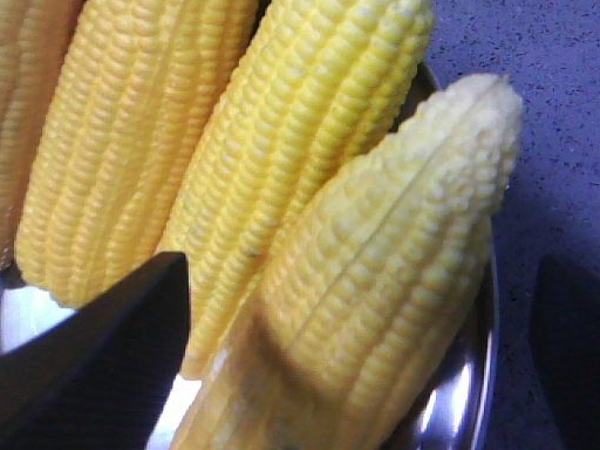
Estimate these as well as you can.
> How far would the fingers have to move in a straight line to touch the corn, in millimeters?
around 10 mm
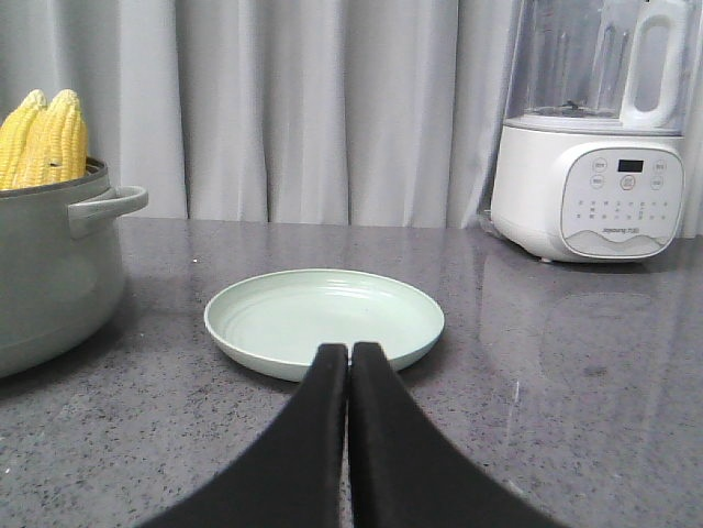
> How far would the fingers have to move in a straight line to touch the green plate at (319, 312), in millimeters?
around 379 mm
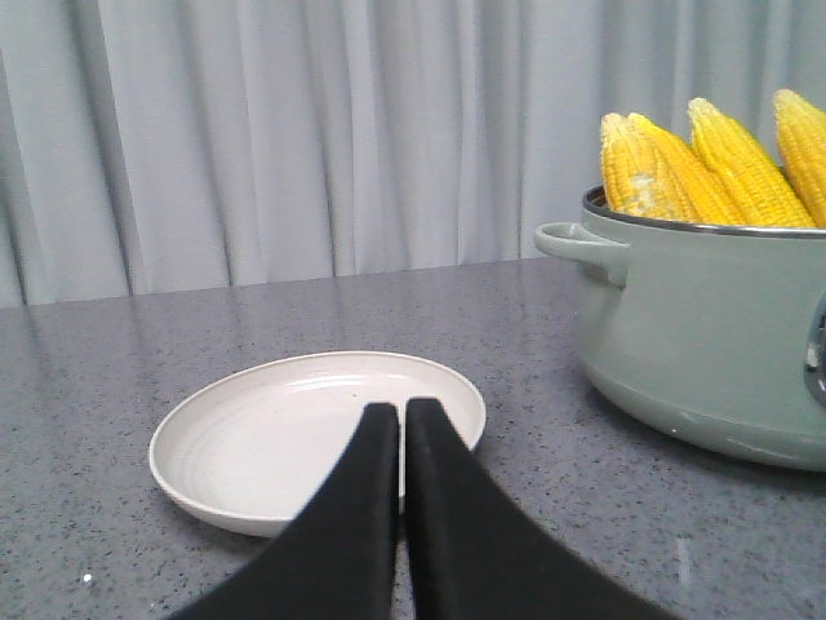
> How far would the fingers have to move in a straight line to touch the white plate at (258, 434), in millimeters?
around 312 mm
